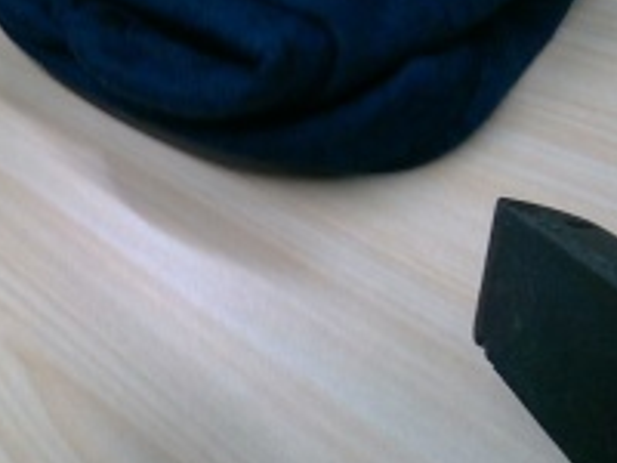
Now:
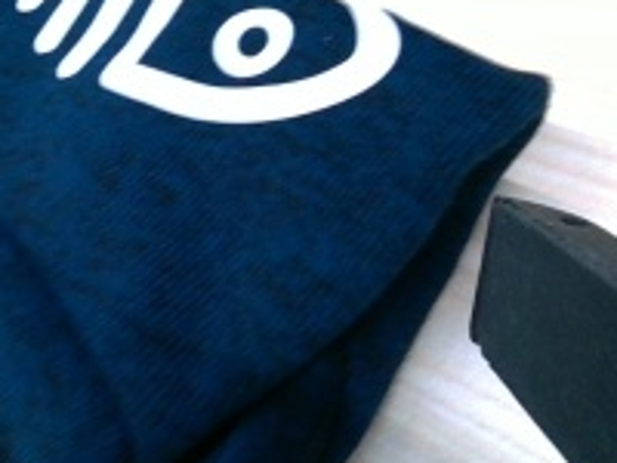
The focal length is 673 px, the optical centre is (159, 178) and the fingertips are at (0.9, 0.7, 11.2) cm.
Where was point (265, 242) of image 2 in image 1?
out of view
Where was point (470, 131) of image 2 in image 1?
out of view
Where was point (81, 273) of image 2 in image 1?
out of view
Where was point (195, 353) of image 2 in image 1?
[379, 4]
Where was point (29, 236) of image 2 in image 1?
out of view
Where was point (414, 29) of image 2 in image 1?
out of view
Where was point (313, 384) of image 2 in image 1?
[458, 56]
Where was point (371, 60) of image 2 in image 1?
out of view
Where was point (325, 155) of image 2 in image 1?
out of view
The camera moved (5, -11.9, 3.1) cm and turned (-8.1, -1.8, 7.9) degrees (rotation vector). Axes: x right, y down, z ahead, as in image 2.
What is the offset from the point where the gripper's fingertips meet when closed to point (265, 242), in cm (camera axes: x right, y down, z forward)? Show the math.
Same point in image 1: out of view, so can't triangulate
Depth by eye ≈ 14.9 cm
Right of the camera = (x - centre x) × depth / focal length = (265 - 159) × 14.9 / 673 = 2.3 cm
Down from the camera = (y - centre y) × depth / focal length = (242 - 178) × 14.9 / 673 = 1.4 cm
Offset = (right, down, depth) - fingertips = (2.3, 1.4, 14.9) - (0.9, 0.7, 11.2) = (1.4, 0.7, 3.7) cm
Between the fingers? no
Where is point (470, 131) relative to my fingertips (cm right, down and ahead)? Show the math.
Same point in image 1: out of view, so can't triangulate
Depth by eye ≈ 14.9 cm
Right of the camera = (x - centre x) × depth / focal length = (470 - 159) × 14.9 / 673 = 6.9 cm
Down from the camera = (y - centre y) × depth / focal length = (131 - 178) × 14.9 / 673 = -1.0 cm
Offset = (right, down, depth) - fingertips = (6.9, -1.0, 14.9) - (0.9, 0.7, 11.2) = (6.0, -1.7, 3.7) cm
Between the fingers? no
